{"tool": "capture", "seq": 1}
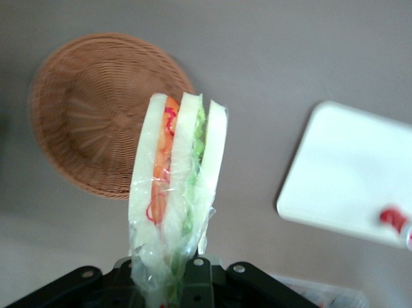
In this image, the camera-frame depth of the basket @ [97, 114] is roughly forty-seven centimetres.
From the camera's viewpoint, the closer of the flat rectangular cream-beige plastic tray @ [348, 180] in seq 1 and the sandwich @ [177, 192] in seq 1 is the sandwich.
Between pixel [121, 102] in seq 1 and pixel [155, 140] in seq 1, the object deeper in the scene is pixel [121, 102] in seq 1.
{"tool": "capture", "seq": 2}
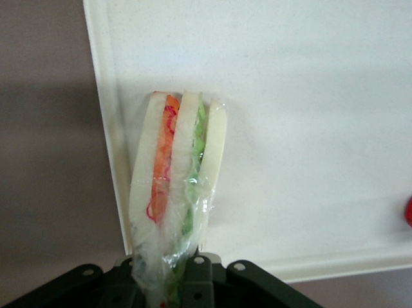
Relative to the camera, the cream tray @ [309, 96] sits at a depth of twenty centimetres.
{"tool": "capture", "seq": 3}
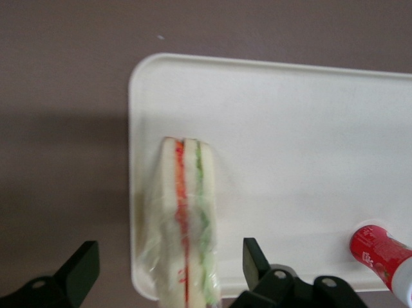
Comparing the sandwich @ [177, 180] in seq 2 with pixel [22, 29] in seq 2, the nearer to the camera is the sandwich @ [177, 180] in seq 2.
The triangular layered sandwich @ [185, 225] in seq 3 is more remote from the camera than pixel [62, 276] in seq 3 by ten centimetres.
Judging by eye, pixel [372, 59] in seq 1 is forty-six centimetres from the camera.
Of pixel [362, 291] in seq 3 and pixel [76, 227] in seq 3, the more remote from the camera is pixel [362, 291] in seq 3.
